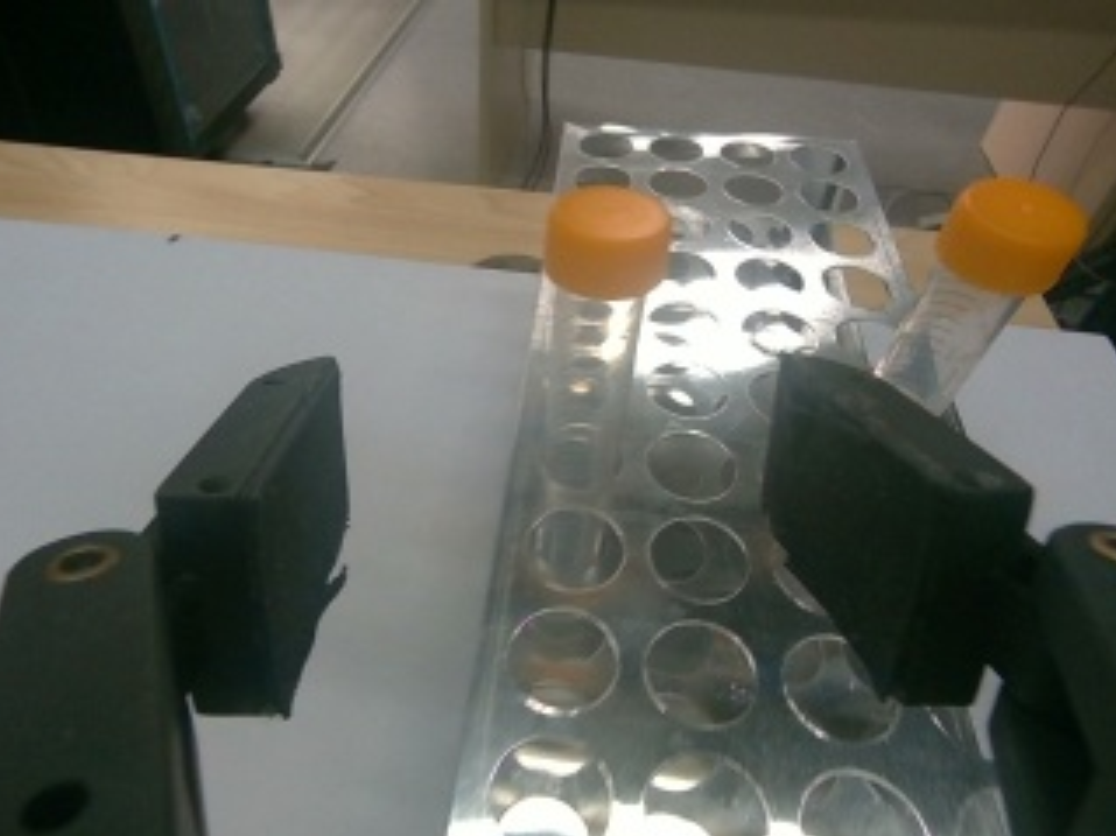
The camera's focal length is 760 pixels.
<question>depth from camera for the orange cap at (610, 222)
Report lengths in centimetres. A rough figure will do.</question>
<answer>Its depth is about 12 cm.</answer>
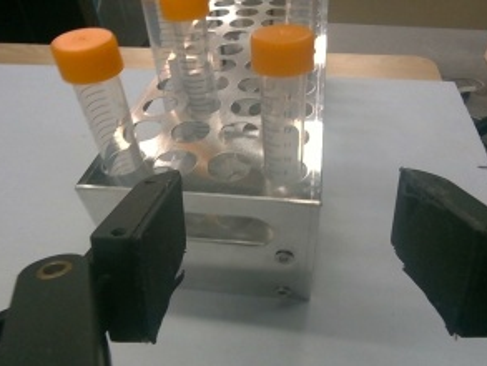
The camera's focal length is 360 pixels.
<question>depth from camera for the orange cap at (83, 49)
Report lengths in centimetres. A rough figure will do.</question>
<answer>Its depth is about 11 cm.</answer>
